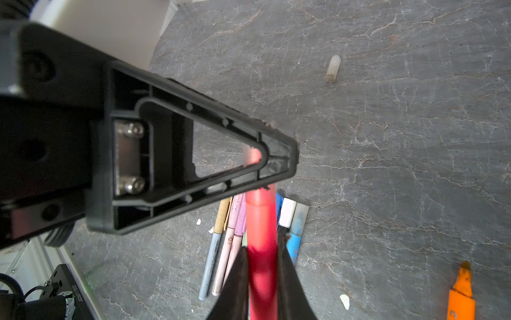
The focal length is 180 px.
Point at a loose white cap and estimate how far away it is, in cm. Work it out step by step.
Pixel: (333, 68)
Endpoints: (329, 81), (337, 55)
Apparent span = √((337 − 329)² + (81 − 55)²) = 27 px
Actual span ≈ 4.0 cm
Distance from the camera = focal length × actual span / apparent span = 180 × 4.0 / 27 = 26.7 cm
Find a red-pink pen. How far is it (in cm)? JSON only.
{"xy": [261, 222], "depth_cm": 8.4}
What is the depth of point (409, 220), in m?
0.189
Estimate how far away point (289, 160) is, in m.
0.080
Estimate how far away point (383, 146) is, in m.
0.222
